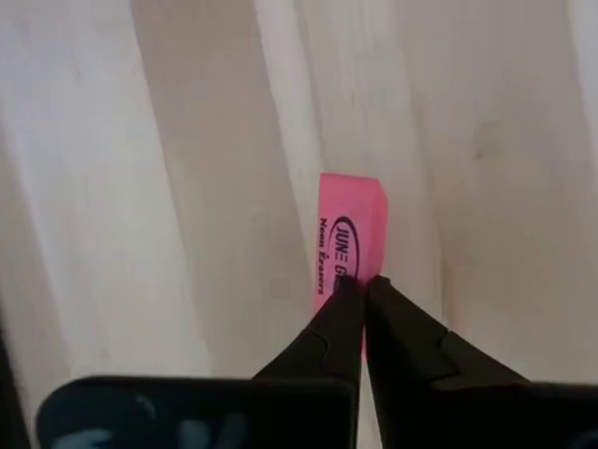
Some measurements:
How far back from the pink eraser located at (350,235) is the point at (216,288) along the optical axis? 1.7 in.
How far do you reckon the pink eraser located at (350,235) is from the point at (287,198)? 1.5 in.
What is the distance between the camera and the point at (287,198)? 5.6 in.
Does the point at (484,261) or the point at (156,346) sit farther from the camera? The point at (156,346).
